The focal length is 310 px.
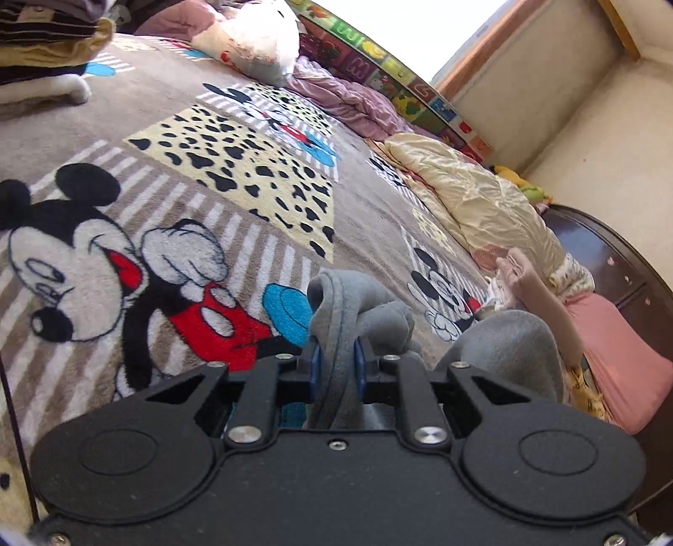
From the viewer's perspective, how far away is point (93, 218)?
19.9cm

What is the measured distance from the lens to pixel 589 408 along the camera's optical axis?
42.6cm

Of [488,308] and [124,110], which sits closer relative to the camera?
[124,110]

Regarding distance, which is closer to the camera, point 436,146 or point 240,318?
point 240,318

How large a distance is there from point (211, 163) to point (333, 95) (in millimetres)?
970

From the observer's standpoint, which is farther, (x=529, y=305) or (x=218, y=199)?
(x=529, y=305)

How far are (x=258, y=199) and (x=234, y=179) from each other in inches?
1.68

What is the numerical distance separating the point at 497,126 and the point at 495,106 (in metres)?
0.134

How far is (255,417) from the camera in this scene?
0.218ft

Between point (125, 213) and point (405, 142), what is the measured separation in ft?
3.639

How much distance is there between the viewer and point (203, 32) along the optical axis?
753mm

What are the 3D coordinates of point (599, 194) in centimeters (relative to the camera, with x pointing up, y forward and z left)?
(40.5, 118.9, -138.0)

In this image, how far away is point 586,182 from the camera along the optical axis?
128.7 cm

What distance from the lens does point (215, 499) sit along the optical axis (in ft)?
0.133

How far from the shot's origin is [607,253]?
1.011 meters

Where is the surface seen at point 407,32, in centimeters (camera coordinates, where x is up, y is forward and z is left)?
(134.7, 136.2, -39.2)

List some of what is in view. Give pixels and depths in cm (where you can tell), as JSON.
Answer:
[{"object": "headboard", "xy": [623, 269]}, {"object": "cartoon-printed blanket", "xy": [236, 177], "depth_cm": 38.1}, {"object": "cream quilt", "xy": [475, 202], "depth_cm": 94.0}, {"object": "bunched garment", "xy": [362, 319]}]

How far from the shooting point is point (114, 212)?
21.8 centimetres
